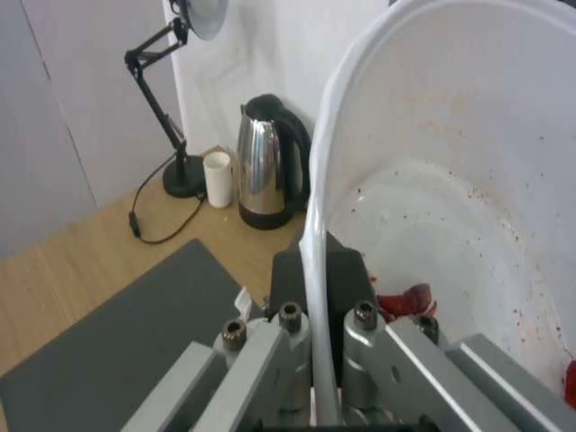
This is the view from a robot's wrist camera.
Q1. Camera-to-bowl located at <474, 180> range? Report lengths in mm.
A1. 198 millimeters

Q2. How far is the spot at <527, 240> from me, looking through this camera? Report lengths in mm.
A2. 191 millimeters

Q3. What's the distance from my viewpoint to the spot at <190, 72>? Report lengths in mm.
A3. 1055 millimeters

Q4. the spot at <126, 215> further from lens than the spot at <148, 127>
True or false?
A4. false

